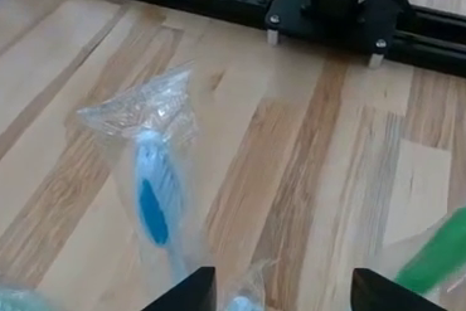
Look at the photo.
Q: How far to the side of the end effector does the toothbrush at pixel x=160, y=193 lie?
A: Just about 0.03 meters to the left.
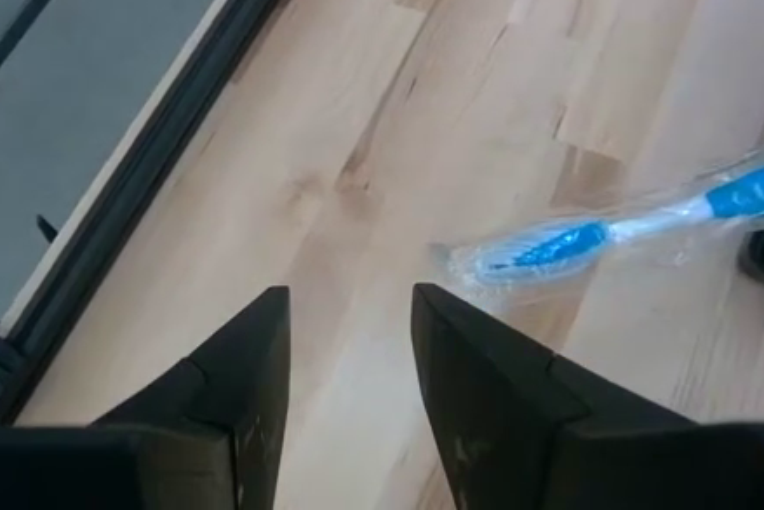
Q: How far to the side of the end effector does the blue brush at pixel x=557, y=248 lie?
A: Just about 0.05 meters to the right.
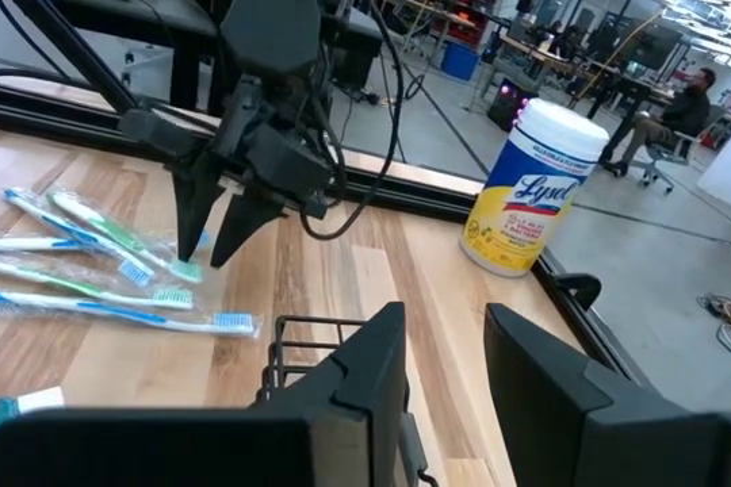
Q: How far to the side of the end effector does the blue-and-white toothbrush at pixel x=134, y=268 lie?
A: Just about 0.25 meters to the left.
